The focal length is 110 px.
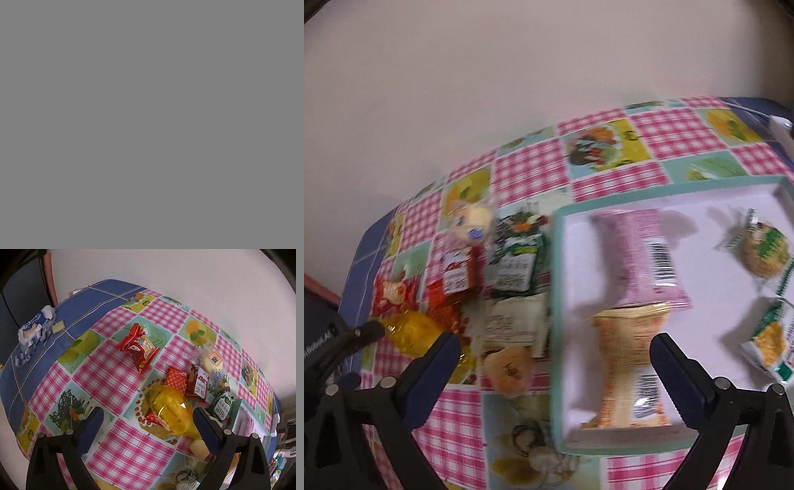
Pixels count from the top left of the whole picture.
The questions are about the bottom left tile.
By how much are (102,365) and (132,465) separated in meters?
0.200

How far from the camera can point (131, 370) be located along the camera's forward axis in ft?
0.734

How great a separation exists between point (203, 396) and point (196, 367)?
2.40 inches

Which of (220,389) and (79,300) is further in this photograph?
(79,300)

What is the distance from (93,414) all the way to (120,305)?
1.103ft

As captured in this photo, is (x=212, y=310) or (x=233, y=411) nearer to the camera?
(x=233, y=411)

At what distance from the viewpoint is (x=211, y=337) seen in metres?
0.303

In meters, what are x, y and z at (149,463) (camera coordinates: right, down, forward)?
(0.004, 0.155, 0.160)

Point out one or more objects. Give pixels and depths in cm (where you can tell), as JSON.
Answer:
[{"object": "blue-white wrapper", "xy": [33, 328]}, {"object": "green packet", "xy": [220, 406], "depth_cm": 19.9}, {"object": "yellow snack bag", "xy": [172, 414], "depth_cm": 15.1}, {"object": "round cake", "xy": [210, 360], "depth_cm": 22.1}, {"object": "brown packet", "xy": [198, 386], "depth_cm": 19.9}, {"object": "red snack packet", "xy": [138, 347], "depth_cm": 19.1}]

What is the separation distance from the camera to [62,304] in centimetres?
28.0

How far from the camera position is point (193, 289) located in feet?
0.945

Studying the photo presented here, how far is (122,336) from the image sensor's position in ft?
0.828

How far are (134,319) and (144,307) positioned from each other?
0.247ft

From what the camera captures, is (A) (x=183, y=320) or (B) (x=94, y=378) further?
(A) (x=183, y=320)

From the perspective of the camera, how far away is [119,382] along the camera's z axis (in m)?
0.210

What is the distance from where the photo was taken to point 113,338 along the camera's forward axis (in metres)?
0.246

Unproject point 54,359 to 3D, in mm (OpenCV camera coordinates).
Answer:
(-219, -39, 200)

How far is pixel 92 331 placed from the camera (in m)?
0.244
